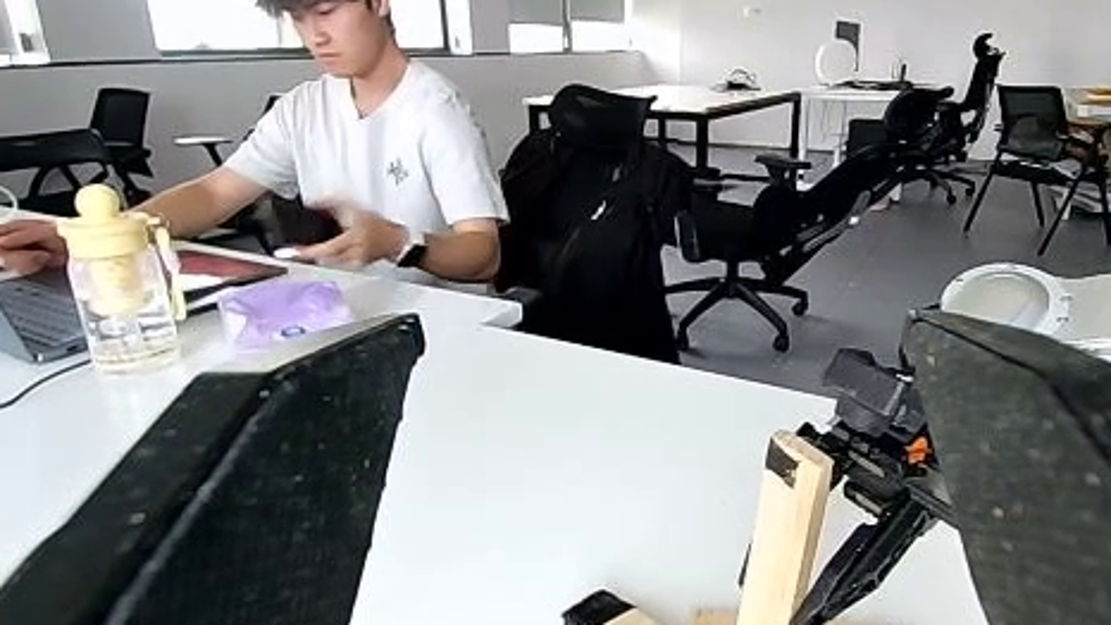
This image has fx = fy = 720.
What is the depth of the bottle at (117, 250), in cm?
69.0
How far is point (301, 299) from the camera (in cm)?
76.1
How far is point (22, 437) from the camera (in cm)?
60.8
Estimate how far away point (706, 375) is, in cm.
72.3
